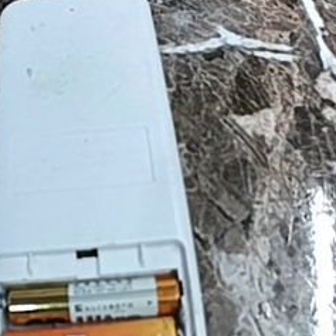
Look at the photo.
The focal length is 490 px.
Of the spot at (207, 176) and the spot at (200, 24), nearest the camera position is the spot at (207, 176).
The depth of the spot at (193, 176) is 14.9 cm.
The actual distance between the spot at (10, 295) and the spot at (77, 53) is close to 7.7 cm.
